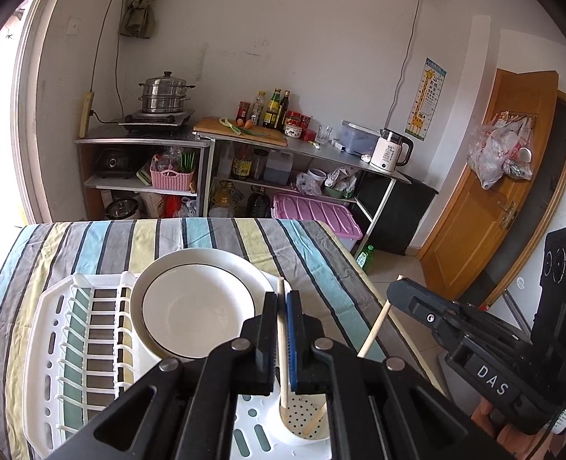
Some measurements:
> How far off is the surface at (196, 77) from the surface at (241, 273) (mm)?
1386 millimeters
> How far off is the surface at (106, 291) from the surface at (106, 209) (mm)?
1184 millimeters
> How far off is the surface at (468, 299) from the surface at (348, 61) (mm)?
1729 millimeters
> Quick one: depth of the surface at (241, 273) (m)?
0.262 meters
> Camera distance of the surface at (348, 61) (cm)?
118.2 centimeters
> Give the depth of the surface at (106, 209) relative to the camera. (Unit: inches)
43.1 inches
